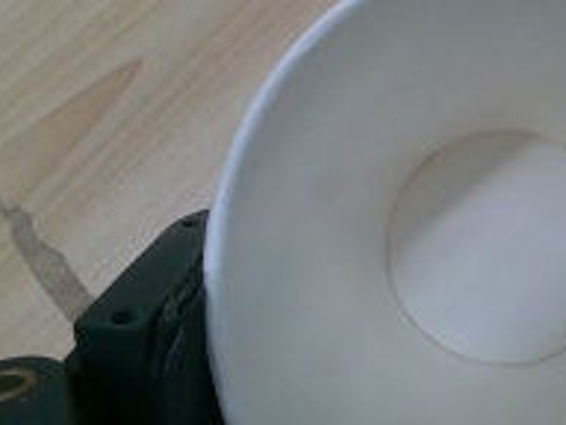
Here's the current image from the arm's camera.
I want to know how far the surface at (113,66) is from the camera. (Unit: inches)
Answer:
7.2
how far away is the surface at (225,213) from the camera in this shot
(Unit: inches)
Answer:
3.2
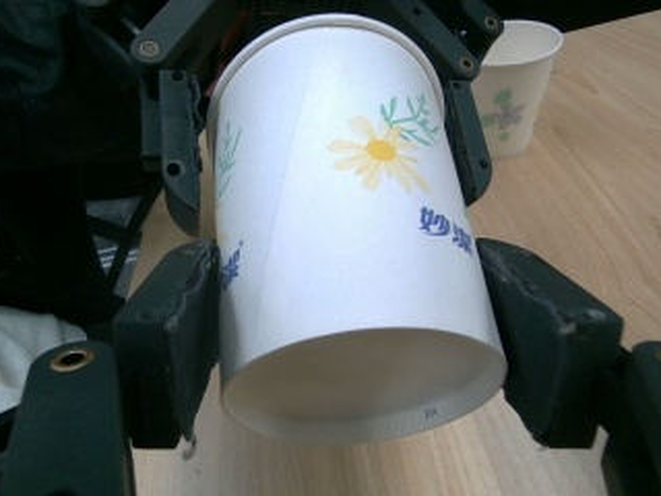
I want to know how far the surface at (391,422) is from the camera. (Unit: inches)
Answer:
3.5
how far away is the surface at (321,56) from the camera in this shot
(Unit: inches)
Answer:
3.5
